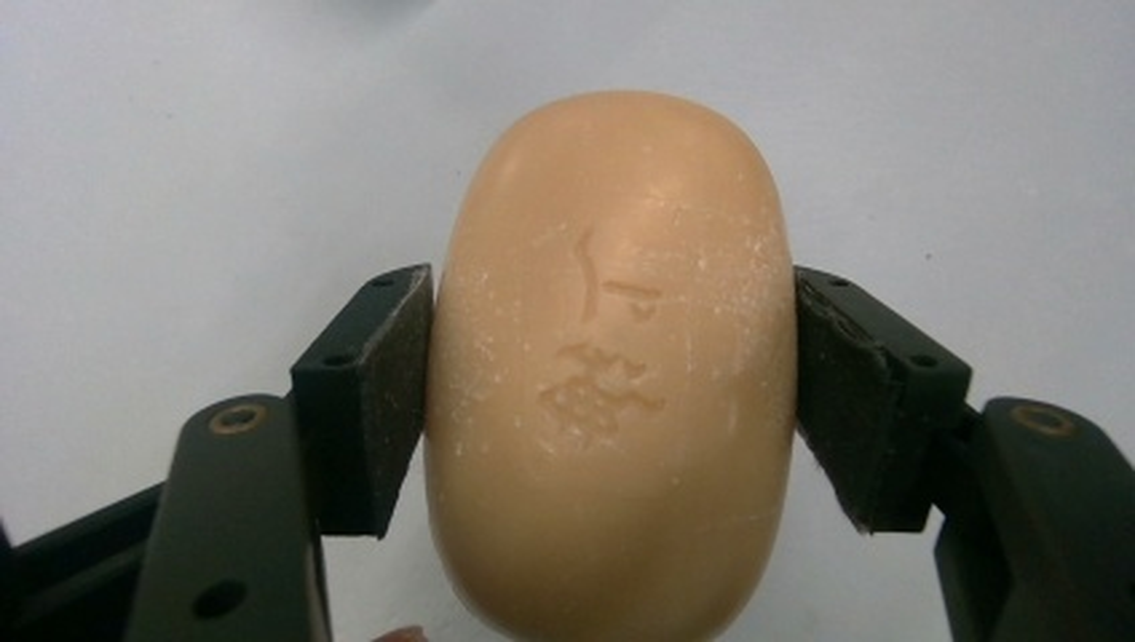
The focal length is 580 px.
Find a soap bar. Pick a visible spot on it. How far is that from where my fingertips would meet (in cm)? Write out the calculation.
Where the fingertips would meet: at (593, 296), depth: about 10.8 cm
Soap bar: at (611, 394), depth: about 7.7 cm
Forward = object depth - fingertip depth = 7.7 - 10.8 = -3.1 cm
Right of the fingertips: about 0.1 cm
Down from the fingertips: about 1.4 cm
Distance = sqrt(forward^2 + right^2 + down^2) = sqrt((-3.1)^2 + 0.1^2 + 1.4^2) = 3.4 cm
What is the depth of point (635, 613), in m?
0.078
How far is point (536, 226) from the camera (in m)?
0.086
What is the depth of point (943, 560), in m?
0.072
